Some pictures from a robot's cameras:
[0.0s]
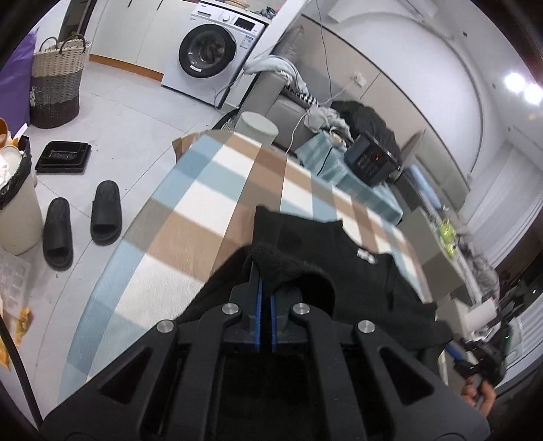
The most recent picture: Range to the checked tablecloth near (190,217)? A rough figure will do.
261 mm
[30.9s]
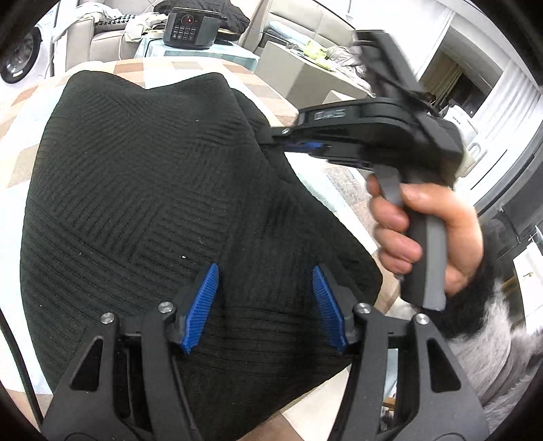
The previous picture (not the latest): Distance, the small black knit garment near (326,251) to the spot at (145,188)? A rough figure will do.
882 mm
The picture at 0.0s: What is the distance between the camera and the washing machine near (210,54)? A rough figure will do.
1442 mm
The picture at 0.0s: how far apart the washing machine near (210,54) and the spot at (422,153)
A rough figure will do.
3056 mm
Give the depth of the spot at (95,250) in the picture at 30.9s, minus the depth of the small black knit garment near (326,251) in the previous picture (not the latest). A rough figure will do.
-241 mm
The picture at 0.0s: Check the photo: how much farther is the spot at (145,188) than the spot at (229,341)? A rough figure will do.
817 mm
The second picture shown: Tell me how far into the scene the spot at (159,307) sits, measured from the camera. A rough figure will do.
73 mm
